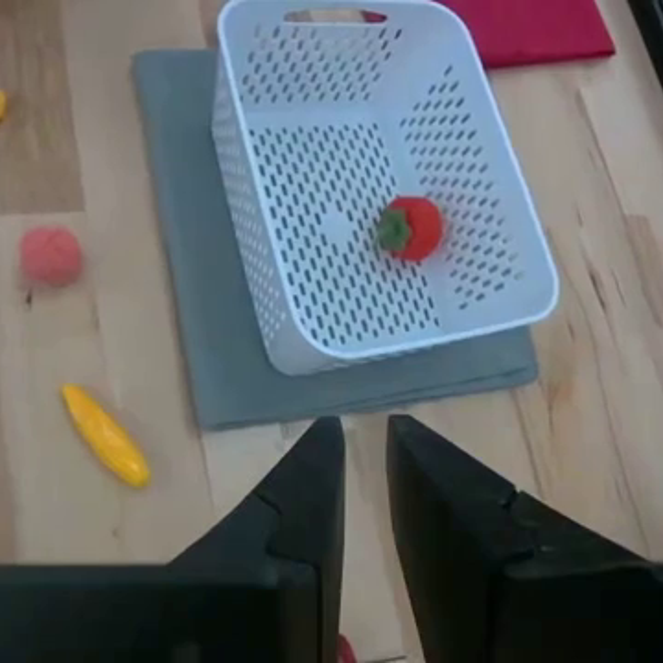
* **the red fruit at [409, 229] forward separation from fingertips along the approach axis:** 26 cm
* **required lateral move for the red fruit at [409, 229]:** Right
